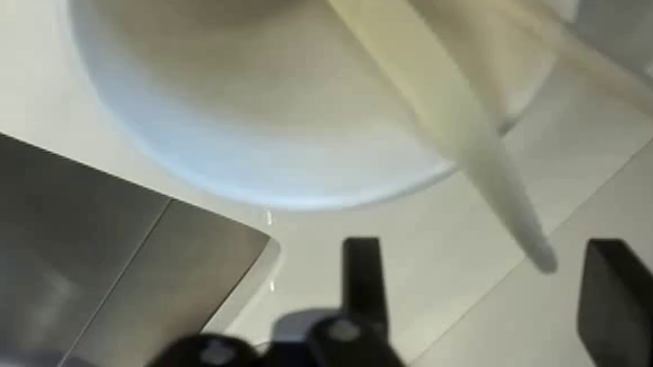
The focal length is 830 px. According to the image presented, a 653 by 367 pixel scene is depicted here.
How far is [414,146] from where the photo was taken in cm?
16.9

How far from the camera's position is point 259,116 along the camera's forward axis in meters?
0.175

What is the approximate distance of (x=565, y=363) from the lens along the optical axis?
1.036ft

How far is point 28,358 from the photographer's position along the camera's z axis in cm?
62.6

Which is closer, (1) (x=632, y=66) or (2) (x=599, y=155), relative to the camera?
(1) (x=632, y=66)

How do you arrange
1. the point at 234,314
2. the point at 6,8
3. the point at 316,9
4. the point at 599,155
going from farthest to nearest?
the point at 234,314
the point at 599,155
the point at 6,8
the point at 316,9

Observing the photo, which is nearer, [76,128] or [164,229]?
[76,128]

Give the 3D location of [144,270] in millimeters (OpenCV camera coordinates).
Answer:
(-124, 60, 566)

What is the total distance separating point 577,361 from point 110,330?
39.2 centimetres

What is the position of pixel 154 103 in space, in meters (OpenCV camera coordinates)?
(-0.032, -0.015, 0.157)

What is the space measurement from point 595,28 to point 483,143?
0.465 ft

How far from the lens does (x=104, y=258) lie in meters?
0.560

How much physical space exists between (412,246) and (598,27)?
4.48 inches

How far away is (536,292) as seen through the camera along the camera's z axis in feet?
1.114

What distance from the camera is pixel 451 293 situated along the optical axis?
1.188 ft

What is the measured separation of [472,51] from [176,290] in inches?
17.37

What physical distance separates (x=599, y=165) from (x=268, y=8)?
0.566ft

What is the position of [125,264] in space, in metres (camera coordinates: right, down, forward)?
(-0.137, 0.055, 0.563)

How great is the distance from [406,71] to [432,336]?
0.755 feet

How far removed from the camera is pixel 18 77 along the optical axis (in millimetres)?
273

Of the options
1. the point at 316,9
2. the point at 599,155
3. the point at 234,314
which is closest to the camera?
the point at 316,9

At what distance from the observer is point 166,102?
16.0 centimetres
